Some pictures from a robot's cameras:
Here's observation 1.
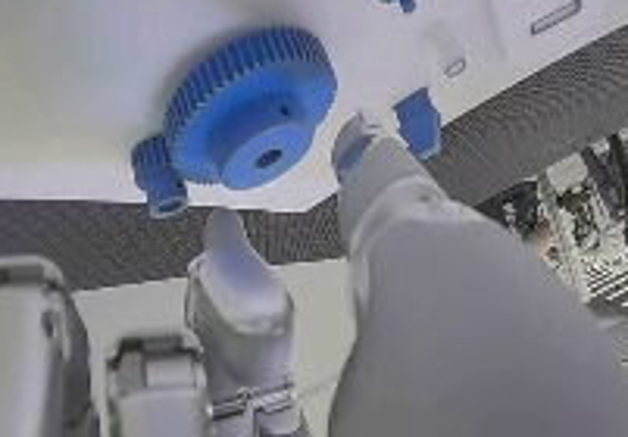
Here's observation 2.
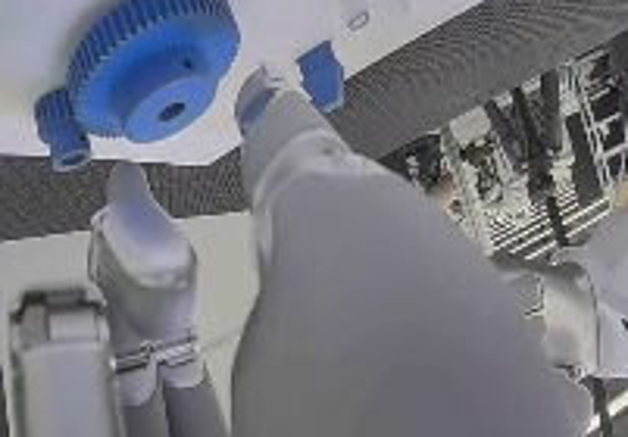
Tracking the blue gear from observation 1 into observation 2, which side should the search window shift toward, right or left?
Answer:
left
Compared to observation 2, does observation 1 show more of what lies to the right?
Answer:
no
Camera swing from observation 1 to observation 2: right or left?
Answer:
right
